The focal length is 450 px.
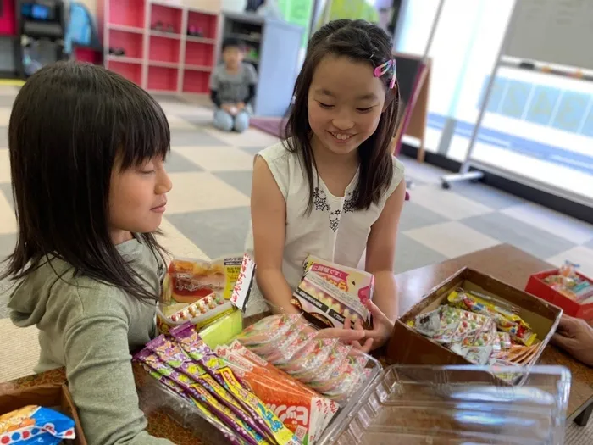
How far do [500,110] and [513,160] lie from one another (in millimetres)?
526

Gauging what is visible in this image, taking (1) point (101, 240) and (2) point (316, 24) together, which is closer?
(1) point (101, 240)

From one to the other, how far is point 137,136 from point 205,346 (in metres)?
0.29

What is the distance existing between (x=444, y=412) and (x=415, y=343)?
11 cm

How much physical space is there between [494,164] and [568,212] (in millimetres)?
692

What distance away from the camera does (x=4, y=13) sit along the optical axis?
432 centimetres

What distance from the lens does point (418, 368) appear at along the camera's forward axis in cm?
72

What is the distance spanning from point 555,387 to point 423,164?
4057 mm

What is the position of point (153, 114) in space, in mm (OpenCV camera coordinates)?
(-185, -139, 585)

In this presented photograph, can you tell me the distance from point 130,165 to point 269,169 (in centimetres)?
49

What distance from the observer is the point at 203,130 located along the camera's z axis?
416 centimetres

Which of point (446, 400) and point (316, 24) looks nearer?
point (446, 400)

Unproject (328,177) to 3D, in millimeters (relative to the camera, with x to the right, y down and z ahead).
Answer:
(75, -105, 1062)

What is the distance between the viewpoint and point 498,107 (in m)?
3.81

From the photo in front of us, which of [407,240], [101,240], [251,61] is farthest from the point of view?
[251,61]

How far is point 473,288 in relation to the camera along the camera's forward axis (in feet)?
3.24

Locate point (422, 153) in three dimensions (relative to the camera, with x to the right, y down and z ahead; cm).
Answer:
(126, -69, 453)

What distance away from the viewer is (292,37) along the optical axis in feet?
16.7

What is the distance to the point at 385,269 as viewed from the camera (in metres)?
1.11

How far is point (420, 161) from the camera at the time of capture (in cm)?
459

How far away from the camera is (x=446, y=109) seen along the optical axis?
175 inches

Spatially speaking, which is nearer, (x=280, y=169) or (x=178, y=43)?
(x=280, y=169)

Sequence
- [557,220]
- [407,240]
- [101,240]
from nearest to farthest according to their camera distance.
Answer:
[101,240]
[407,240]
[557,220]
